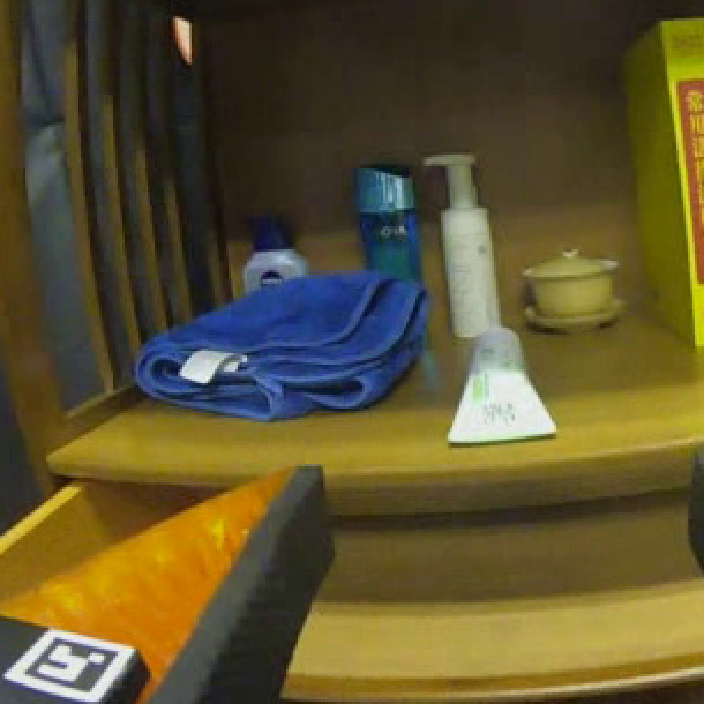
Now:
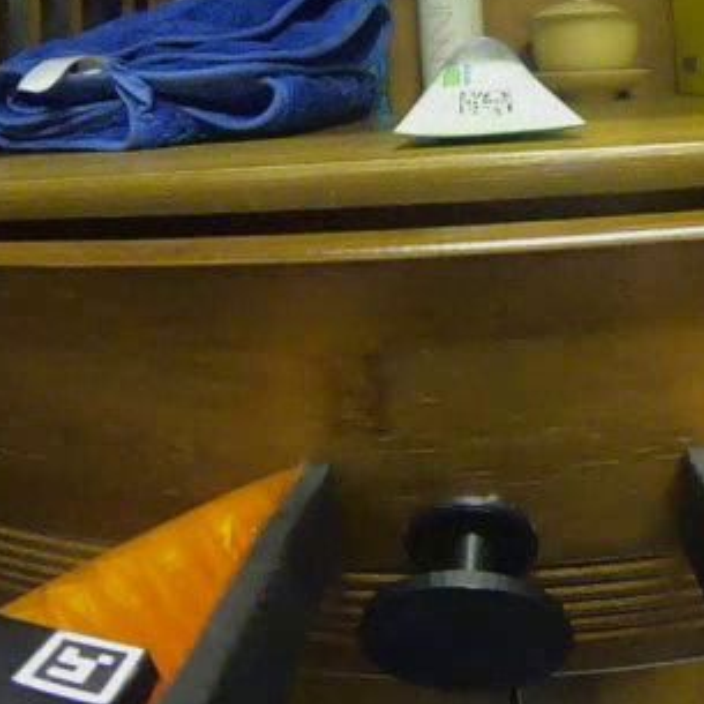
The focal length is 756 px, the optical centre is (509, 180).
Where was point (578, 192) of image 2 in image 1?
[562, 487]
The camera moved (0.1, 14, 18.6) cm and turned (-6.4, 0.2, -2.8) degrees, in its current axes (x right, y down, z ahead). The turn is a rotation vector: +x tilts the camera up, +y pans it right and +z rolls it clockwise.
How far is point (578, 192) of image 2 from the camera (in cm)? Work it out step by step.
Match in image 1: (562, 487)
Lens distortion: too large to triangulate
Estimated depth: about 19.8 cm
